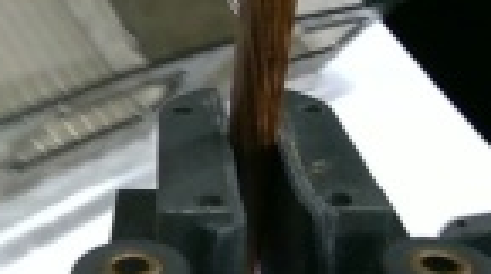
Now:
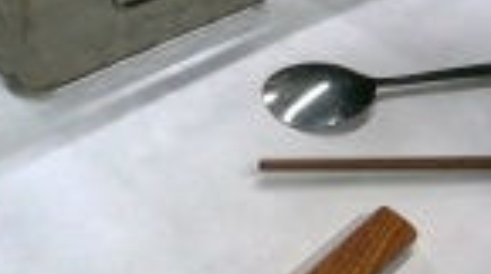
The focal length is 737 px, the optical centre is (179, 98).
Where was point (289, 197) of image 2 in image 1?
out of view
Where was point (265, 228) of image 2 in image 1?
out of view
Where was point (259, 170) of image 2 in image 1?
out of view
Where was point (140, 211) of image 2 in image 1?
out of view
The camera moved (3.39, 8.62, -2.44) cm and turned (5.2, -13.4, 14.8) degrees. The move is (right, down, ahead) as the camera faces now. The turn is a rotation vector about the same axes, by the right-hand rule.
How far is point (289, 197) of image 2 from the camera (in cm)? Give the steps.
Match in image 1: out of view, so can't triangulate
Depth ≈ 26.7 cm
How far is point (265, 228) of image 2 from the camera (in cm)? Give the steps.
Match in image 1: out of view, so can't triangulate
Depth ≈ 25.3 cm
